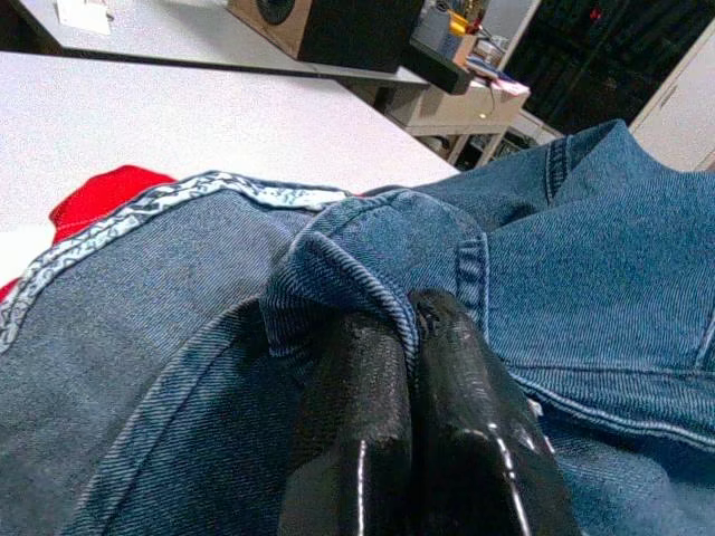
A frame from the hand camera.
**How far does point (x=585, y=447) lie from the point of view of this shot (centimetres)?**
9.8 centimetres, roughly.

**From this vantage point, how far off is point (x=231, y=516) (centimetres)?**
Maybe 8.6 centimetres.

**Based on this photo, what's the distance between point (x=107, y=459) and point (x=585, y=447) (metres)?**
I get 0.095 metres.

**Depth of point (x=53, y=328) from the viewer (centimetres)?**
The depth is 10.3 centimetres.

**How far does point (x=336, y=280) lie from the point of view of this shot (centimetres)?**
That's 8.1 centimetres.

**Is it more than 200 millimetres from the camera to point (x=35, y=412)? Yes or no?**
No.

